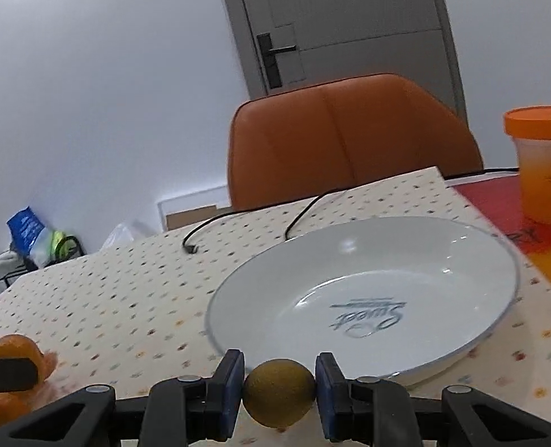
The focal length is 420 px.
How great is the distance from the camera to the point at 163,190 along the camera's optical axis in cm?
186.2

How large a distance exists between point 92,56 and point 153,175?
2.079ft

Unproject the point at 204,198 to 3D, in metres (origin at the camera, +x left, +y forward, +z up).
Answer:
(0.311, 1.842, 0.114)

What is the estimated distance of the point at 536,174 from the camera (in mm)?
351

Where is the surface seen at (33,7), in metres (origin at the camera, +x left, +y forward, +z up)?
(1.152, 1.595, 1.064)

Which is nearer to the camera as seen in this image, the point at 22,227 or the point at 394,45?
the point at 394,45

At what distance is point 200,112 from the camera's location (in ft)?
5.725

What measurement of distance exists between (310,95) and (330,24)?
1.011 m

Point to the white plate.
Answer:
(360, 300)

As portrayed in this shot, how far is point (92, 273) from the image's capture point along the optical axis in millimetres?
544

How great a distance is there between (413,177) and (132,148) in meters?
1.524

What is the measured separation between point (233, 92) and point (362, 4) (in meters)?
0.659

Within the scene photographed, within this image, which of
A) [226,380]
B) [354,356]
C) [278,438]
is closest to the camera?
[226,380]

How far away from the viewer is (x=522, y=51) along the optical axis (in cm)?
105.4

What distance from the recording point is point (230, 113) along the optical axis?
5.713ft

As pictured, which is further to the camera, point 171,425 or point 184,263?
point 184,263

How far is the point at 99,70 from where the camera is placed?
1.699m

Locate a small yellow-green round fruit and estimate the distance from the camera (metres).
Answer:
(279,390), 0.115 metres

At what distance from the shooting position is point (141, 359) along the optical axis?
309 millimetres
